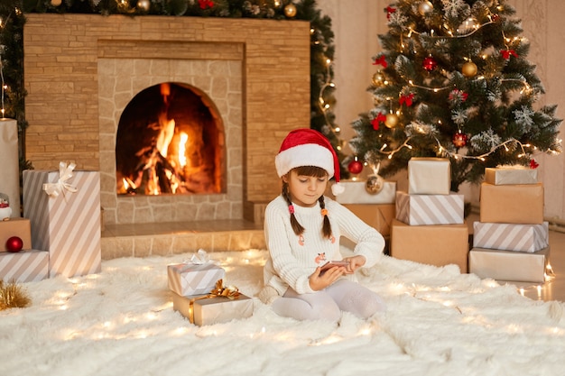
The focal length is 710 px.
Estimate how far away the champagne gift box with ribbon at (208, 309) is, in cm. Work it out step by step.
Endpoints: (173, 309), (253, 309)
True span ≈ 32.4 cm
Span in the image = 253 - 173 = 80 px
Depth = focal length × true span / span in the image = 710 × 32.4 / 80 = 287.6 cm
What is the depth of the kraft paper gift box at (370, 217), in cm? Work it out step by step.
Endpoints: (344, 206), (394, 205)
True span ≈ 31.4 cm
Span in the image = √((394 - 344)² + (206 - 205)²) = 50 px
Depth = focal length × true span / span in the image = 710 × 31.4 / 50 = 445.9 cm
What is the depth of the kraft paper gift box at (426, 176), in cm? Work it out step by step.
Endpoints: (407, 176), (450, 176)
True span ≈ 25.1 cm
Span in the image = 450 - 407 = 43 px
Depth = focal length × true span / span in the image = 710 × 25.1 / 43 = 414.4 cm
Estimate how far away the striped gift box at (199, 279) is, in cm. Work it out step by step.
Endpoints: (167, 281), (225, 276)
True span ≈ 24.0 cm
Span in the image = √((225 - 167)² + (281 - 276)²) = 58 px
Depth = focal length × true span / span in the image = 710 × 24.0 / 58 = 293.8 cm
